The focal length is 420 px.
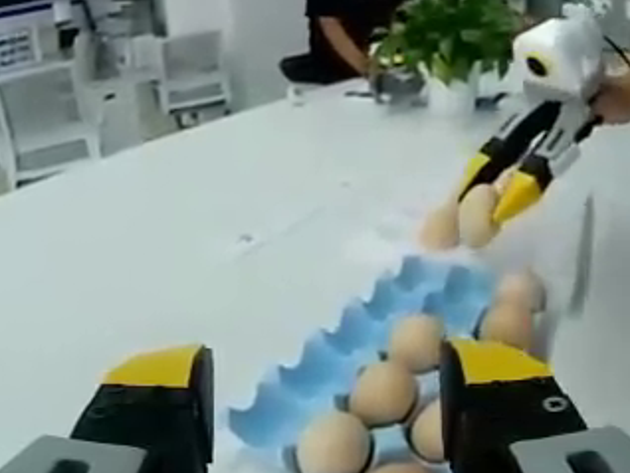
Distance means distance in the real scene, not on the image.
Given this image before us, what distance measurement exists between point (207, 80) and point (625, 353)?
2.929m

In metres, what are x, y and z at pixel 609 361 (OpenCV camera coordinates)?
(0.232, 0.114, 0.268)

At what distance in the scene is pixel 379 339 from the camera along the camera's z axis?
305mm

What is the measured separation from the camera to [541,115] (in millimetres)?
344

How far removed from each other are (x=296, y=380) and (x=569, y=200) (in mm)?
453

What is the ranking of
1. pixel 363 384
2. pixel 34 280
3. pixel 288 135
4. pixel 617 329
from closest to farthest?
pixel 363 384 < pixel 617 329 < pixel 34 280 < pixel 288 135

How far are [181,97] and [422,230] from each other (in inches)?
103.67

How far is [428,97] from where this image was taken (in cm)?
104.5

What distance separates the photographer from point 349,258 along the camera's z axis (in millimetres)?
457

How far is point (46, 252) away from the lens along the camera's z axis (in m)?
0.503

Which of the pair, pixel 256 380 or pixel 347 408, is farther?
pixel 256 380

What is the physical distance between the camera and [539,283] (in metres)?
0.311

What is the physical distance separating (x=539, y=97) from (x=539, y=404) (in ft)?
1.145

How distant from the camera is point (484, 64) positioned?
83.9cm

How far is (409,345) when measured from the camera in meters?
0.265

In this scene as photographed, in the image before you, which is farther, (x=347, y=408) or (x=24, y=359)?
(x=24, y=359)

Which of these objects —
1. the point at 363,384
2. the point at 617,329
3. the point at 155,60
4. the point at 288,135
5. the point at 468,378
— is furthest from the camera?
the point at 155,60

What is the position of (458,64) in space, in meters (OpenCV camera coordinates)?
(0.317, -0.365, 0.821)

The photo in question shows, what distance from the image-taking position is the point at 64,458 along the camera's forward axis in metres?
0.060

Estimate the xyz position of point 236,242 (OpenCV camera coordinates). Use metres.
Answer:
(-0.095, 0.009, 0.507)

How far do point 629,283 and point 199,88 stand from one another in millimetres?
2846

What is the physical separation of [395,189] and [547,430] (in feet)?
1.817

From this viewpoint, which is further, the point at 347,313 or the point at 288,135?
the point at 288,135
